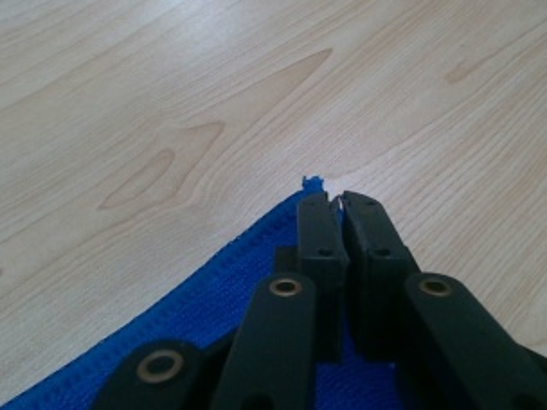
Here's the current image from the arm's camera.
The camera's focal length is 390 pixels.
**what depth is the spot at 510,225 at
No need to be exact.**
0.16 metres.

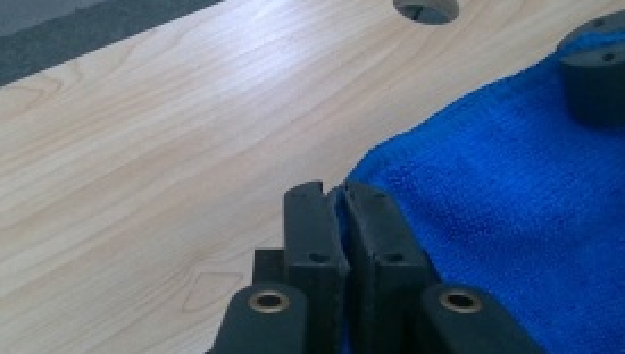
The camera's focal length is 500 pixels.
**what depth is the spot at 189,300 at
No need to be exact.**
0.22 metres.

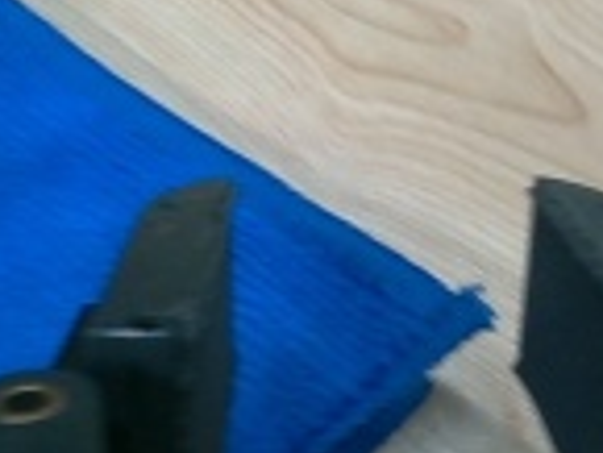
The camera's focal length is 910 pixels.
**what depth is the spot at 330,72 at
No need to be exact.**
0.16 metres.

